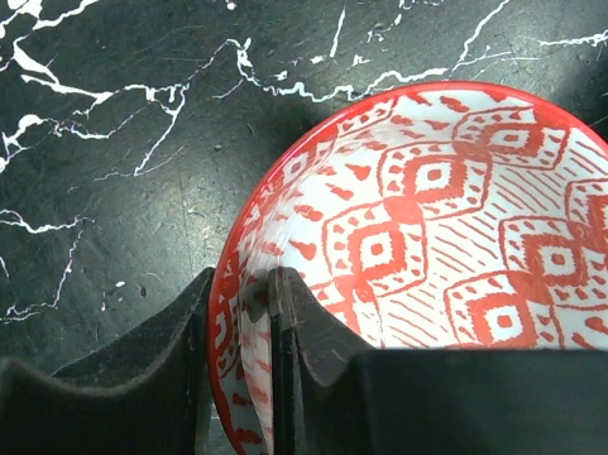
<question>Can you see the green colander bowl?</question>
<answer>no</answer>
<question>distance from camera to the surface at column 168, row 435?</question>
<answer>6.8 centimetres</answer>
